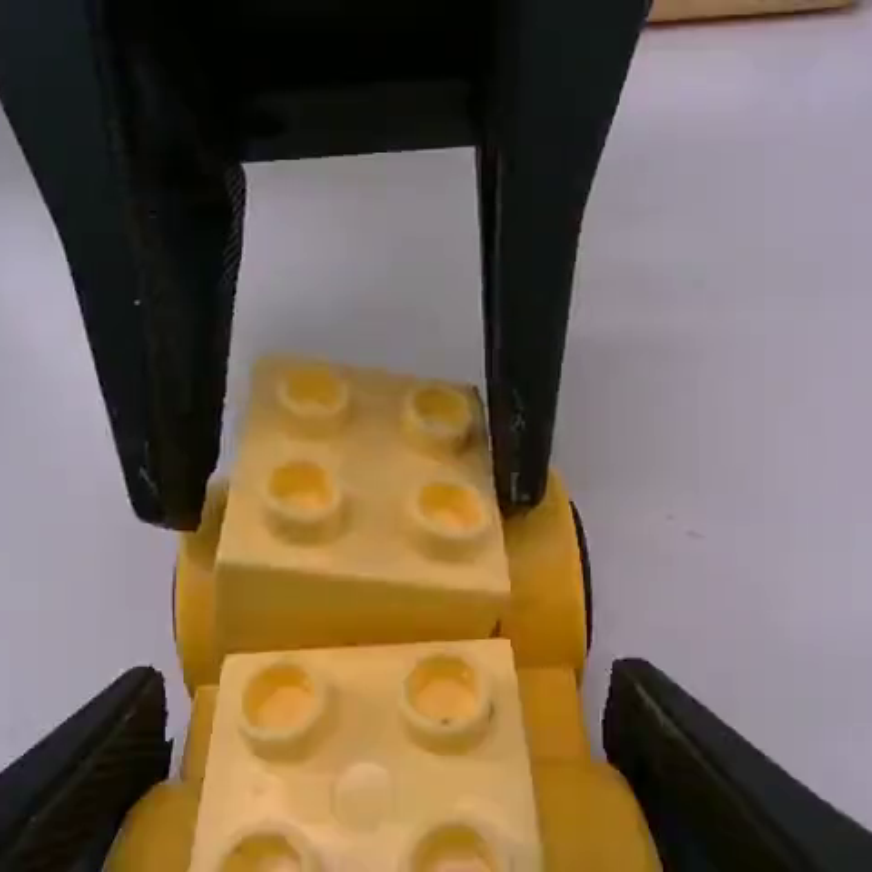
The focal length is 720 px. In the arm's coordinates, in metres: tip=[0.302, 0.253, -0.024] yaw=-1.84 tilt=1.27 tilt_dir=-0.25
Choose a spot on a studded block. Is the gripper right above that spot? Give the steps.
Studded block: at (366, 745)
Spot straight below the gripper: (394, 705)
Error right in the image ≈ -0.001 m
Error up in the image ≈ -0.015 m
Image right, in the arm's axes = (cos(yaw), sin(yaw)) = (cos(-1.84), sin(-1.84)) = (-0.266, -0.964)
Image up, in the arm's axes = (-sin(yaw), cos(yaw)) = (0.964, -0.266)
Move = error right × image right + error up × image up = -0.001 × (-0.266, -0.964) + (-0.015) × (0.964, -0.266) = (-0.014, 0.005) m
Target = tip + move = (0.302, 0.253) + (-0.014, 0.005) = (0.288, 0.258) m
Distance to move = √((-0.014)² + 0.005²) = 0.015 m
Lined up (within 0.02 m)? 0.015 < 0.02, so yes
